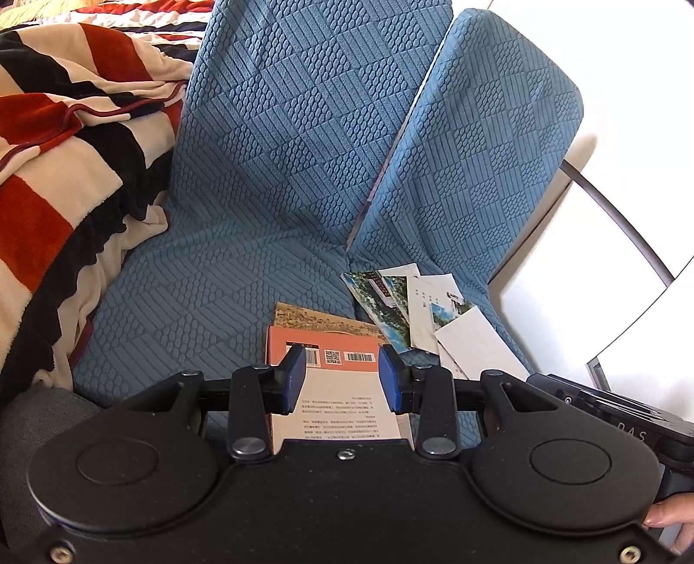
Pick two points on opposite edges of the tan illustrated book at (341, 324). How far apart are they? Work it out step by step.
Physical size ≈ 16.5 cm
Edge pixels: (273, 313), (379, 331)
Size in pixels = sqrt((379 - 273)^2 + (331 - 313)^2) = 108 px
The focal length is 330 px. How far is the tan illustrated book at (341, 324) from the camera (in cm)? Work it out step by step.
Depth = focal length * physical size / size in pixels = 330 * 16.5 / 108 = 50.4 cm
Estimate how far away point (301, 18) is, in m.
0.378
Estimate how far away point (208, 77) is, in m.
0.412
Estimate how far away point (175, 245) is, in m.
0.455
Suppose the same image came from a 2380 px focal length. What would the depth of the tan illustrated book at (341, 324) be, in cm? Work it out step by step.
Depth = focal length * physical size / size in pixels = 2380 * 16.5 / 108 = 363.6 cm
